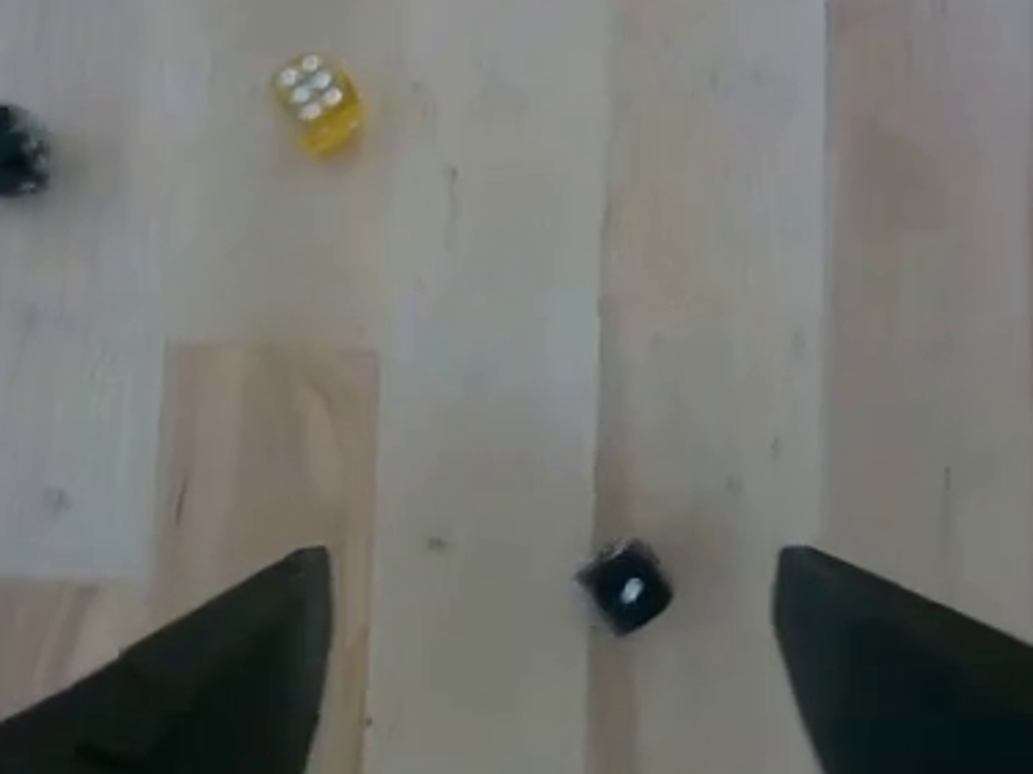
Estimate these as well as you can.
- In the picture, is the black die at (626, 585) further left or further right than the tiny yellow die at (315, 89)?
- Right
- Direction in the image for moving the black die at (626, 585) to the tiny yellow die at (315, 89)? Answer up or down.
- Up
- Is the 30 mm finger gap too small to fit the black die at (626, 585)?
- No
- Looking at the gripper camera image, is the tiny yellow die at (315, 89) narrower than 25 mm?
- Yes
